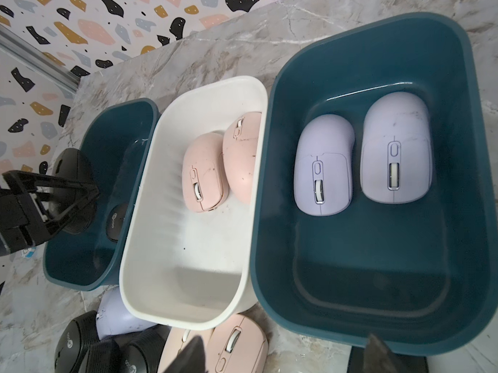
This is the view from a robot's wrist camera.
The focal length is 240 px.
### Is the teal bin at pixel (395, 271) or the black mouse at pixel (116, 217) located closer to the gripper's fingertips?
The teal bin

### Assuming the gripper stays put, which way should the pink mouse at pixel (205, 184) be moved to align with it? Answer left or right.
Right

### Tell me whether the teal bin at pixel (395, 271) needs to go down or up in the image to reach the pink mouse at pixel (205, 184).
Up

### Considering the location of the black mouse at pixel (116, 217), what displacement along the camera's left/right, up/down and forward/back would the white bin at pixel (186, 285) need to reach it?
Left by 11.6 cm, up by 7.7 cm and forward by 4.2 cm

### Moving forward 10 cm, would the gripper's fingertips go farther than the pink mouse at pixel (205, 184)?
No

